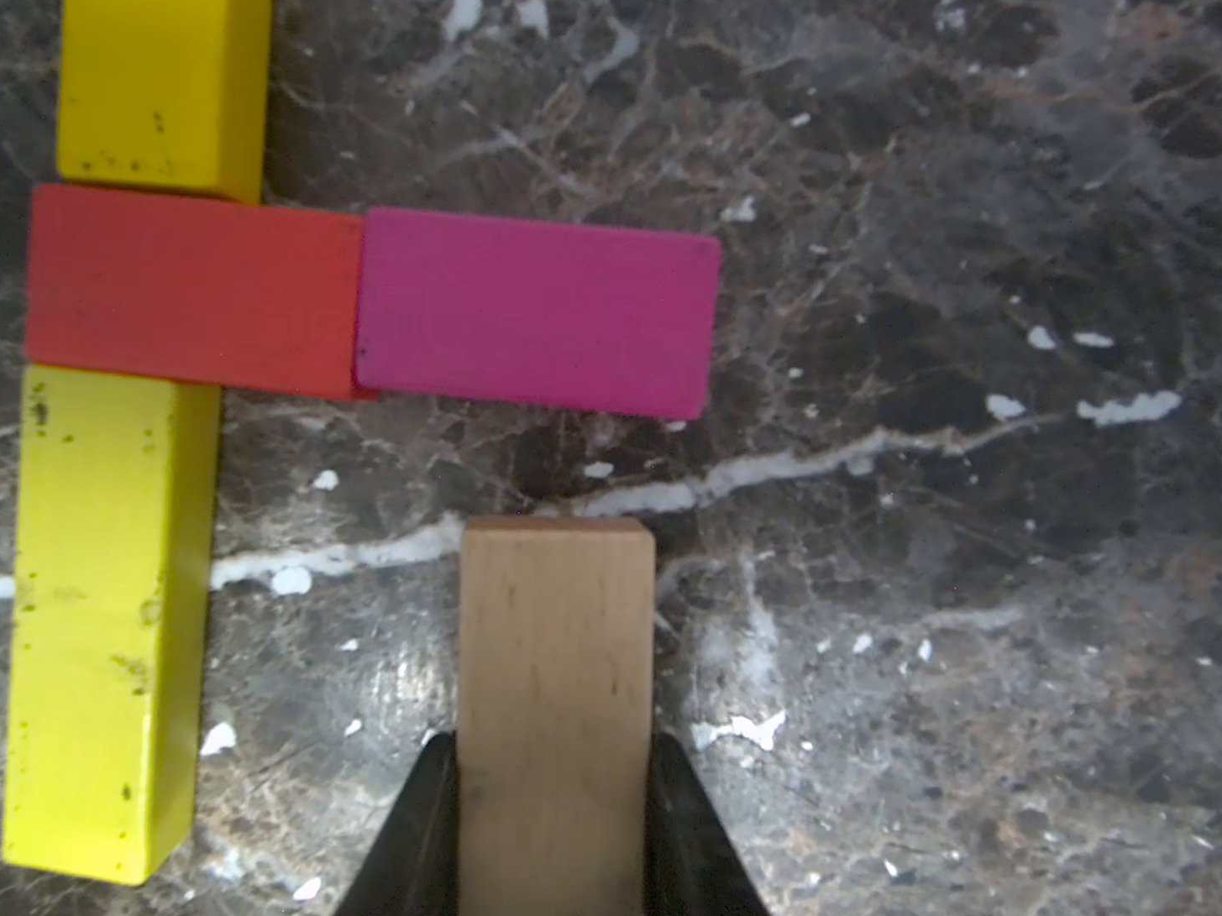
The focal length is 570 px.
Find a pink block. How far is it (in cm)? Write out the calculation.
Location: (502, 307)
Opposite edges: (360, 296), (712, 329)
Size in the image = √((712 − 360)² + (329 − 296)²) = 354 px
True size ≈ 5.9 cm
Depth = focal length × true size / size in the image = 570 × 5.9 / 354 = 9.5 cm
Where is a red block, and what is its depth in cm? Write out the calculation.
Location: (200, 290)
Opposite edges: (28, 270), (356, 308)
Size in the image = √((356 − 28)² + (308 − 270)²) = 330 px
True size ≈ 5.9 cm
Depth = focal length × true size / size in the image = 570 × 5.9 / 330 = 10.2 cm
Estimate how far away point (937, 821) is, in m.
0.11
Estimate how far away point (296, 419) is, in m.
0.11
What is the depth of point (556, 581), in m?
0.08
